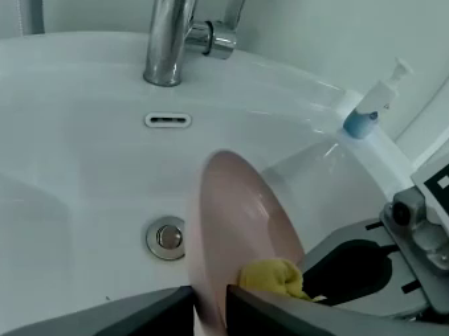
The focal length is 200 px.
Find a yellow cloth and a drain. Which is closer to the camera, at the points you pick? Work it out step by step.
Yellow cloth: pixel (276, 275), depth ≈ 14.1 cm
Drain: pixel (164, 236), depth ≈ 26.2 cm
Compare the depths: 14.1 < 26.2
Closer: yellow cloth
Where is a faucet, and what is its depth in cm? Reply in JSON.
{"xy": [175, 31], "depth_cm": 17.7}
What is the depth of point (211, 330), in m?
0.095
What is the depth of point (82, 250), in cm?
22.0
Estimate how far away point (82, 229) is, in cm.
23.3
